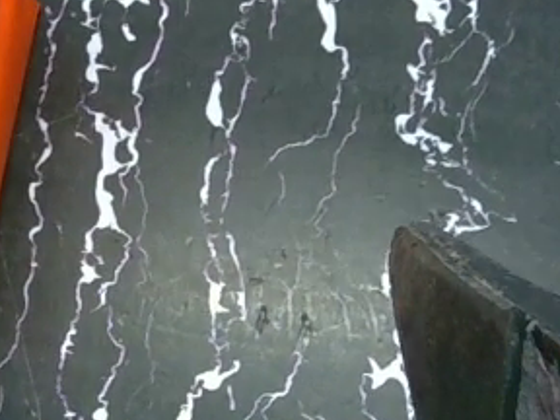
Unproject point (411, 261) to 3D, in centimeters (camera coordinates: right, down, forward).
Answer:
(2.1, 0.8, 14.2)

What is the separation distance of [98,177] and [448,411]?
1.103 feet

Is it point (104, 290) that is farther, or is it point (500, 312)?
point (104, 290)

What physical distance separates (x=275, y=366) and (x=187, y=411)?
4.7cm

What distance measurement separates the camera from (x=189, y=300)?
0.423 meters

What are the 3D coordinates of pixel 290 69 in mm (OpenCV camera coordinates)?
(5, -76, 450)

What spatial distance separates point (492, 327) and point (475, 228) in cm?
33.5

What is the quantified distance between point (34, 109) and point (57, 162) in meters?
0.033

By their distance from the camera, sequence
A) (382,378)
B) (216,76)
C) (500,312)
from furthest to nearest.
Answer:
1. (216,76)
2. (382,378)
3. (500,312)

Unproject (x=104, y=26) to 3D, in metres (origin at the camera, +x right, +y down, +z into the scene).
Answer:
(-0.098, -0.102, 0.454)

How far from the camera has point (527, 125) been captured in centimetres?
44.5

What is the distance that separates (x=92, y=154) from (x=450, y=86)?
191mm

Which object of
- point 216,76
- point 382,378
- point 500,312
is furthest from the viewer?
point 216,76

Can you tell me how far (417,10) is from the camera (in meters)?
0.459

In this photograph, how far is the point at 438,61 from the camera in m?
0.452

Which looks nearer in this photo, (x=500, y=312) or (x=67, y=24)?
(x=500, y=312)

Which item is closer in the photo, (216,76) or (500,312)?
(500,312)

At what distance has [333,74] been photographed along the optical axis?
0.450 meters

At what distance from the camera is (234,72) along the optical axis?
449mm

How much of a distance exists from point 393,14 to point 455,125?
2.73 inches

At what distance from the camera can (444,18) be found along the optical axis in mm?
457

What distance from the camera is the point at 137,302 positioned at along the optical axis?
0.423 meters

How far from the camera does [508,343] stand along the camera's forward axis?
0.102 m
